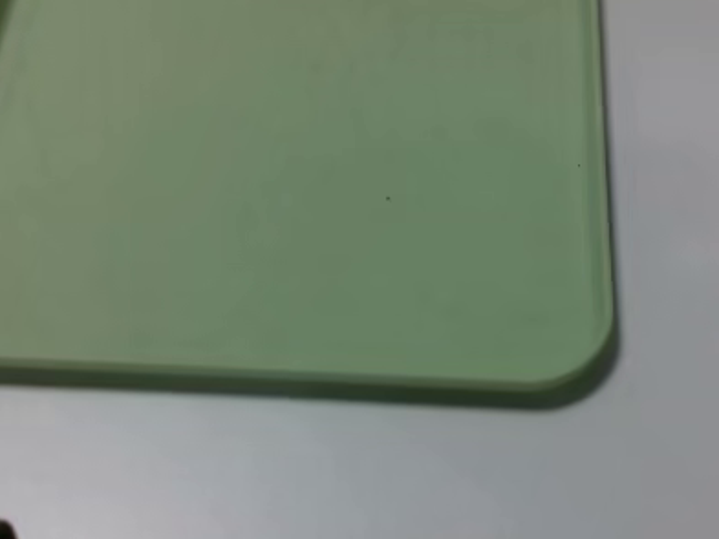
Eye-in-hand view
- I'm checking: pixel column 207, row 103 further than 800 millimetres from the camera? Write 1 for yes and 0 for no.
- 0
- Please compute the straight-line distance between pixel column 207, row 103 and pixel column 403, row 483.
- About 189 millimetres.
- Give me the direct distance from pixel column 180, row 46 to pixel column 328, row 240.
- About 123 millimetres.
